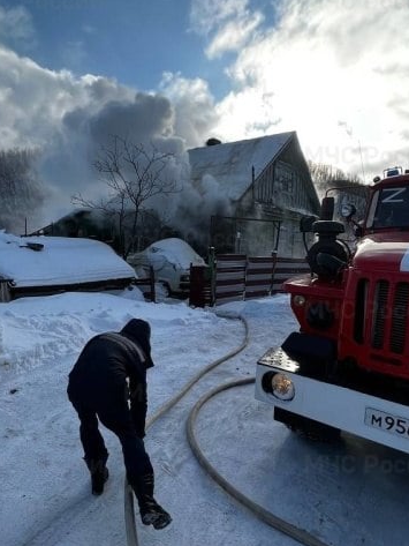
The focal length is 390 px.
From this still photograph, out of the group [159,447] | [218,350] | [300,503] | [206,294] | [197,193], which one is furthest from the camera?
[197,193]

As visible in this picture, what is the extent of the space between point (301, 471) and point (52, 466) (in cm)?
206

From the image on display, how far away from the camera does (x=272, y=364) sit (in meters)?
3.13

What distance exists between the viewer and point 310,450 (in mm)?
3678

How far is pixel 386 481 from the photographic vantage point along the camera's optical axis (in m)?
3.30

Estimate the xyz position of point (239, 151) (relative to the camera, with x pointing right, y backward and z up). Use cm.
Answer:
(185, -2239, 683)

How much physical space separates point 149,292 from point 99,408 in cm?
1086

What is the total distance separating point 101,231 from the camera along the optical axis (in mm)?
18471

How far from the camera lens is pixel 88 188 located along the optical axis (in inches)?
784

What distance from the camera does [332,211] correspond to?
14.7 ft

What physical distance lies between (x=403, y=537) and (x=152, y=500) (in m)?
1.69

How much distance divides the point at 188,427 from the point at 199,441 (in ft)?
0.55

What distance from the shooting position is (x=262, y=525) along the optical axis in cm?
271

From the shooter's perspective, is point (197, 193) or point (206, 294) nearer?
point (206, 294)

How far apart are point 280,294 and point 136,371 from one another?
11168 millimetres

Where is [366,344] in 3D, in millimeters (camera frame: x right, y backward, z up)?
(1179, -3001, -521)

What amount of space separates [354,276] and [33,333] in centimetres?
508

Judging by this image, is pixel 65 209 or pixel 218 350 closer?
pixel 218 350

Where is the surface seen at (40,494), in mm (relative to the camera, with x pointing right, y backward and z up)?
(-1226, -2858, -1642)

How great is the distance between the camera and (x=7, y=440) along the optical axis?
3.50 metres

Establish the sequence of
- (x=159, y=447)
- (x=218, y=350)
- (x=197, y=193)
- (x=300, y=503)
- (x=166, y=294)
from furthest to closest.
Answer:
(x=197, y=193), (x=166, y=294), (x=218, y=350), (x=159, y=447), (x=300, y=503)

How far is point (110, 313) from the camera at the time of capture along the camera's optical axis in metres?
7.86

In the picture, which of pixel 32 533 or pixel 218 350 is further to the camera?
pixel 218 350
